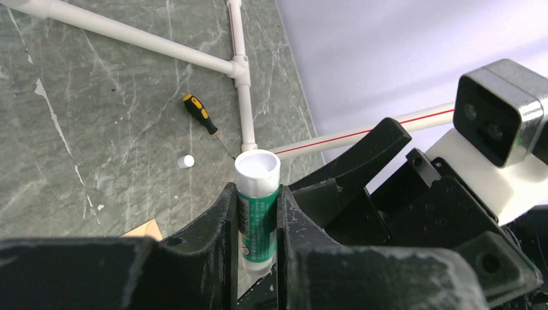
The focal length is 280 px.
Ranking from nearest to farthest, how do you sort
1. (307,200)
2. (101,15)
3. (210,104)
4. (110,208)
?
(307,200)
(110,208)
(101,15)
(210,104)

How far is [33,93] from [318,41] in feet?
2.215

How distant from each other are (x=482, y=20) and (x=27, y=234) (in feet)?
2.794

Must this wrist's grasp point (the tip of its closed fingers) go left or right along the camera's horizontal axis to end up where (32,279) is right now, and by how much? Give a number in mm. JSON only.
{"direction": "left", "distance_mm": 21}

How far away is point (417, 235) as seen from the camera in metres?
0.158

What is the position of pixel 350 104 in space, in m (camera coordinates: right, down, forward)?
(0.221, -0.148, 0.796)

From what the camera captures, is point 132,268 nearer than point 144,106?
Yes

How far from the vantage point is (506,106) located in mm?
127

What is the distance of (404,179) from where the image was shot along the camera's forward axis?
0.188 meters

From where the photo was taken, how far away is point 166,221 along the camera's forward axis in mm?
437

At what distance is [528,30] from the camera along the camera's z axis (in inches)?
21.41

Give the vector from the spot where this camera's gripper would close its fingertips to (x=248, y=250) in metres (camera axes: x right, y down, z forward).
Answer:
(-0.007, 0.030, -0.008)

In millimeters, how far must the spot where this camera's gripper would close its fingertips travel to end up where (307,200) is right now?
48

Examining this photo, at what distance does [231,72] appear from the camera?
1.875 ft

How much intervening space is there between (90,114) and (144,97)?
8.6 cm

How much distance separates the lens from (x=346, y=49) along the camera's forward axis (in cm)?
75.9

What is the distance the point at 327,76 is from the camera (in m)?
0.813

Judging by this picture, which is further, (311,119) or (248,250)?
(311,119)

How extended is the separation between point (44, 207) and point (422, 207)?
0.395m

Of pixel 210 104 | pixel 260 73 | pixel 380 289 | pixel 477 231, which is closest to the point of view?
pixel 380 289

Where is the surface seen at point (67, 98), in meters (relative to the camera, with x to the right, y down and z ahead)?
(-0.270, -0.077, 0.363)

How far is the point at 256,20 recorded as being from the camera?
699mm

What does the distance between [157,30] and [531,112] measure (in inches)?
20.36

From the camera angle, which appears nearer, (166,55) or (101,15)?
(101,15)

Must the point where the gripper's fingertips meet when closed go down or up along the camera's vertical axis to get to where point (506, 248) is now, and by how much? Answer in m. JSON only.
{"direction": "down", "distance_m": 0.022}

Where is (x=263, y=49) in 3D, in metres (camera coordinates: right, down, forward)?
(-0.025, -0.269, 0.698)

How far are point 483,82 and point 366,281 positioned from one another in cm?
14.9
